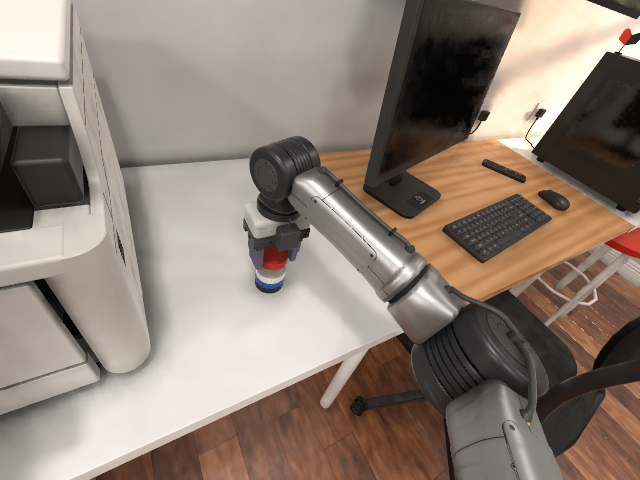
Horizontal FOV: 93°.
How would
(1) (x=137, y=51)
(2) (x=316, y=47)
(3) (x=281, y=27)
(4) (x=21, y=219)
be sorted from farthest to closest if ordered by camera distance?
(2) (x=316, y=47)
(3) (x=281, y=27)
(1) (x=137, y=51)
(4) (x=21, y=219)

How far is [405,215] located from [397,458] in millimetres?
876

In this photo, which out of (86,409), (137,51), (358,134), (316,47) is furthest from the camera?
(358,134)

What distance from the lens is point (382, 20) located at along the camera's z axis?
0.810m

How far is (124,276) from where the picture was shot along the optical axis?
1.088 feet

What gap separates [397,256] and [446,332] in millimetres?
95

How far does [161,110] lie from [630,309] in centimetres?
275.1

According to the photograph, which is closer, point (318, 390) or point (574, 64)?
point (318, 390)

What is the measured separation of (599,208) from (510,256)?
66.3cm

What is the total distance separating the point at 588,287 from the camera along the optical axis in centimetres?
139.5

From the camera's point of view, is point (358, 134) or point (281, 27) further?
point (358, 134)

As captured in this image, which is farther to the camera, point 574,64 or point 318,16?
point 574,64

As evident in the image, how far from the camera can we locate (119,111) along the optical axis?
2.202ft

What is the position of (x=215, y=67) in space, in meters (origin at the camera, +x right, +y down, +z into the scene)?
(-0.243, -0.400, 0.701)

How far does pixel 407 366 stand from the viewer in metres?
1.327

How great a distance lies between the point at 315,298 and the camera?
0.581m

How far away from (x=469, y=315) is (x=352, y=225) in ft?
0.512

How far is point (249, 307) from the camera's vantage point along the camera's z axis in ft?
1.764

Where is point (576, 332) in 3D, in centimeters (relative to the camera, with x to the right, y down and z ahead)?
(143.1, 51.6, 168.3)

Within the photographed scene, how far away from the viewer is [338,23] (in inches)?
30.01

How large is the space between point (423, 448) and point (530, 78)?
1.557 meters

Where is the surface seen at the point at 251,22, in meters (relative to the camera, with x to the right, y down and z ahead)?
(-0.153, -0.485, 0.673)

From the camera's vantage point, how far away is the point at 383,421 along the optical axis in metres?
1.146
